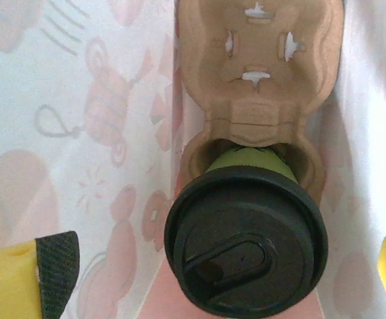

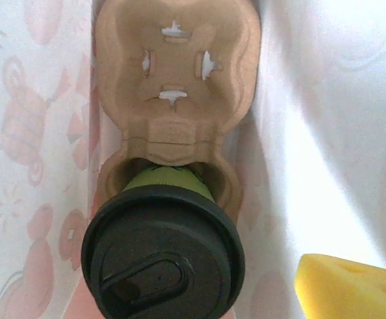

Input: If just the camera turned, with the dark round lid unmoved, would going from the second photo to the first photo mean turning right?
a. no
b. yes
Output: a
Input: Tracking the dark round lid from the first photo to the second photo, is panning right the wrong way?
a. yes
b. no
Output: a
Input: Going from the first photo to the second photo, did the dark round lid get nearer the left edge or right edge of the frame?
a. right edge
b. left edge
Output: b
